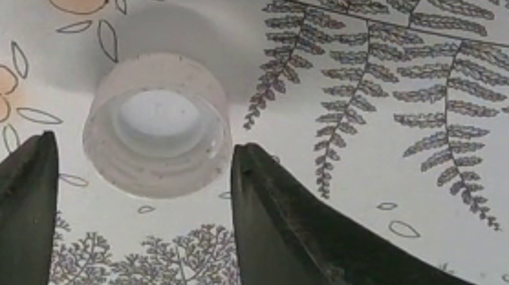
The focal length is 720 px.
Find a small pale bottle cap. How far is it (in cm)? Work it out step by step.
Position in the image: (158, 119)
Endpoints: (157, 53), (157, 198)
Apparent size = 198 − 53 = 145 px
Physical size ≈ 3.1 cm
Depth = focal length × physical size ÷ apparent size = 720 × 3.1 ÷ 145 = 15.4 cm
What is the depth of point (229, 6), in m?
0.148
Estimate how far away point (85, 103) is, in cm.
16.3
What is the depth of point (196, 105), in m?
0.151
